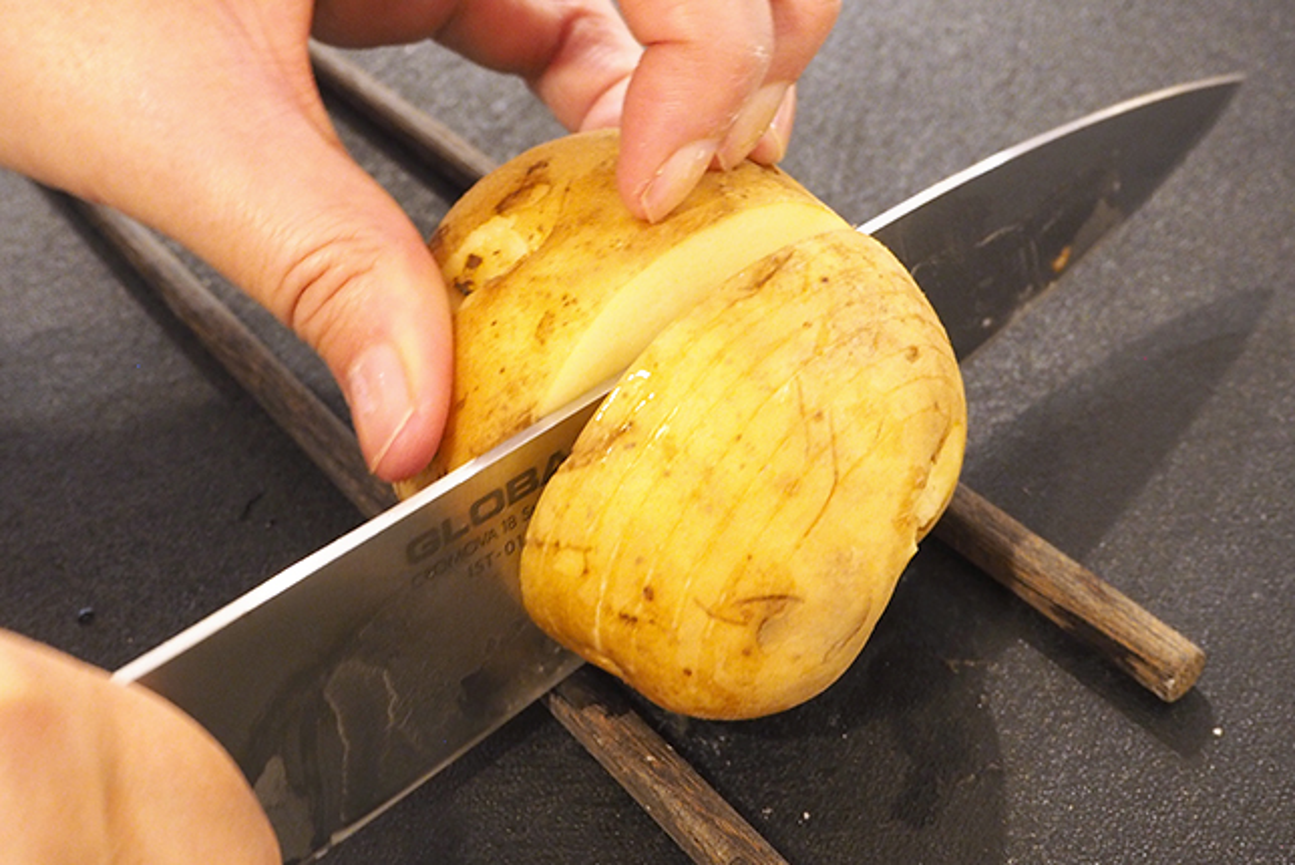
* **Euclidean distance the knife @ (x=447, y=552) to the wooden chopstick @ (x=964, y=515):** 3.7 inches
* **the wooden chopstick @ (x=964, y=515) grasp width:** 0.3 inches
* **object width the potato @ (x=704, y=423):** 3.3 inches
